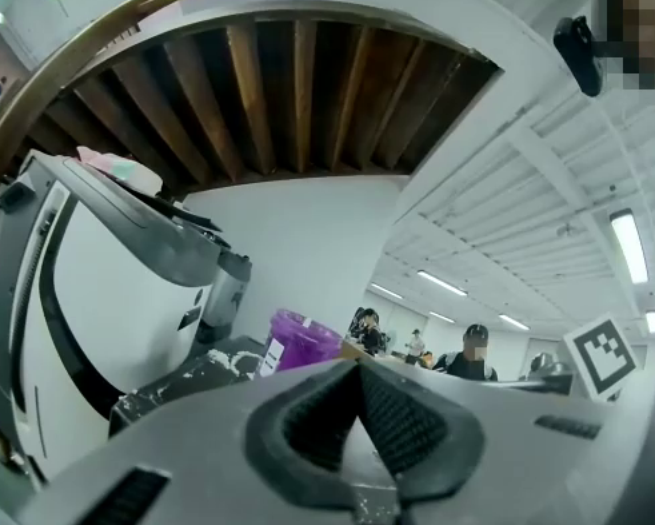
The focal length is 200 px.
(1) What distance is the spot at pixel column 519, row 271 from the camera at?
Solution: ~2351 millimetres
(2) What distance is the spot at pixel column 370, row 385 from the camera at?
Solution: ~92 millimetres
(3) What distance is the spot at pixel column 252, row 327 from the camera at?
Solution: ~1494 millimetres
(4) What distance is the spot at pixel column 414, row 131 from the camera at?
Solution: ~1218 millimetres
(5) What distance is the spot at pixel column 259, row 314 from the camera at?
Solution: ~1513 millimetres
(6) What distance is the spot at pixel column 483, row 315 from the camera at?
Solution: ~3992 millimetres
